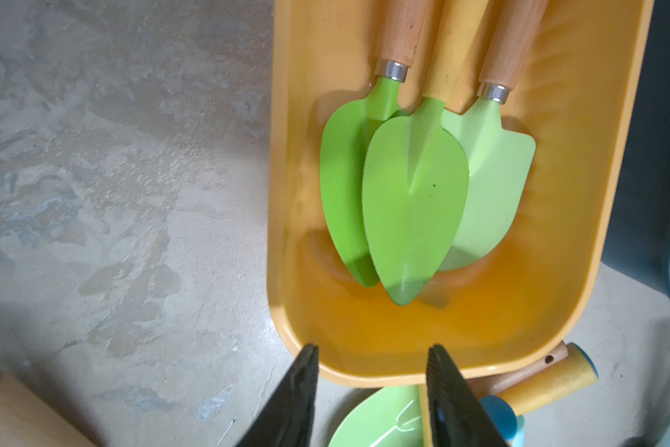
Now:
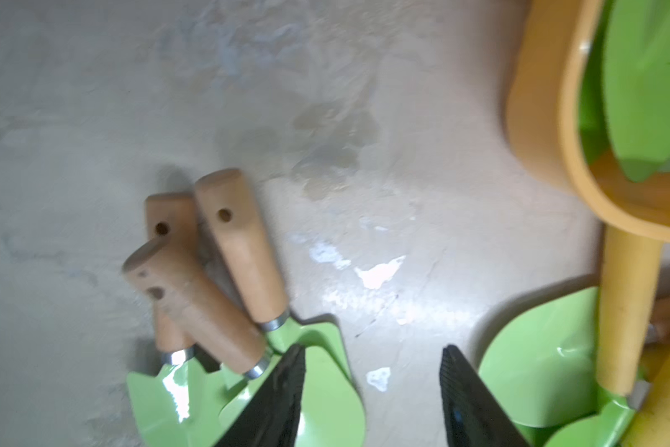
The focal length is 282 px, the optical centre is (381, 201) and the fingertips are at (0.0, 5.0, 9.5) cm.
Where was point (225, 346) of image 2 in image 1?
out of view
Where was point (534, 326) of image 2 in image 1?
[373, 410]
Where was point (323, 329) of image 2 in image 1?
out of view
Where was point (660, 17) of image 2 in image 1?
[417, 150]
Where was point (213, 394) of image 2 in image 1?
out of view
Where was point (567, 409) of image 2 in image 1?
out of view
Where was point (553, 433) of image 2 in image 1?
out of view
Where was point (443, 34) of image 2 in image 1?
[229, 184]
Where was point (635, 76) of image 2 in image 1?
[404, 202]
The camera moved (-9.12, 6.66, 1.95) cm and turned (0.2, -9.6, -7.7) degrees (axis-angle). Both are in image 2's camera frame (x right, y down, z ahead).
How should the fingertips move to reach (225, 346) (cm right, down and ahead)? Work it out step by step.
Same point in image 1: out of view, so can't triangulate
Estimated depth ≈ 14.2 cm
Right of the camera ≈ -7.8 cm
Down from the camera ≈ 6.9 cm
From the fingertips = (right, down, depth) - fingertips = (-7.8, 6.9, 14.2) - (0.0, 5.0, 9.5) = (-7.8, 1.9, 4.7) cm
Between the fingers? no
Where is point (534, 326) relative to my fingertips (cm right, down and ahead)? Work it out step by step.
Same point in image 1: (373, 410)
Lens distortion: small
Corrected for the turn = (373, 410) rotated by (-0.2, 9.6, 7.7) degrees = (392, 412)
Disparity in x = 392 - 534 = -142 px
Pixels from centre = 392 - 381 = 11 px
Depth = (focal length · move right - pixels from centre · move ahead) / disparity = (282 · (-9.12) - 11 · 1.95) / (-142) = (-2571.84 - 21.45) / (-142) = -2593.29 / (-142) = 18.3 cm
Right of the camera ≈ 10.0 cm
Down from the camera ≈ 7.6 cm
From the fingertips = (right, down, depth) - fingertips = (10.0, 7.6, 18.3) - (0.0, 5.0, 9.5) = (10.0, 2.6, 8.8) cm
Between the fingers? no
